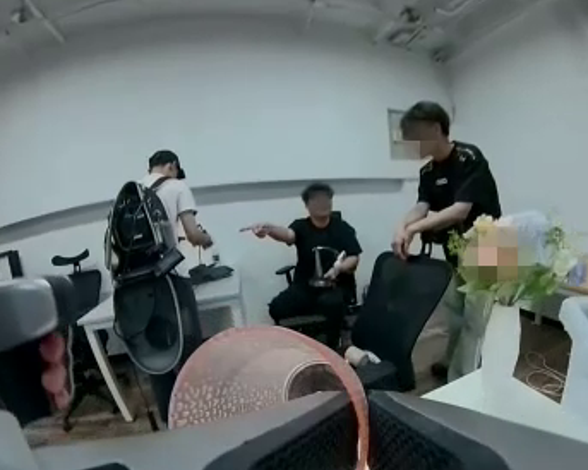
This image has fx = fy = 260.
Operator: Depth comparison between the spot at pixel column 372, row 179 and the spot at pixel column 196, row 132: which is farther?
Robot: The spot at pixel column 372, row 179 is the farther one.
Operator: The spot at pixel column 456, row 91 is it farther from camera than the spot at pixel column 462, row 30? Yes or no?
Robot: Yes.
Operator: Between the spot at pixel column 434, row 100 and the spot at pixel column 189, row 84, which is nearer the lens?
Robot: The spot at pixel column 189, row 84 is in front.
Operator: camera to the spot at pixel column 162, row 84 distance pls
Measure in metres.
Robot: The spot at pixel column 162, row 84 sits about 2.10 m away.
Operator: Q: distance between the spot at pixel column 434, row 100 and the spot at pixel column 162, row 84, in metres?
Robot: They're about 2.77 m apart.
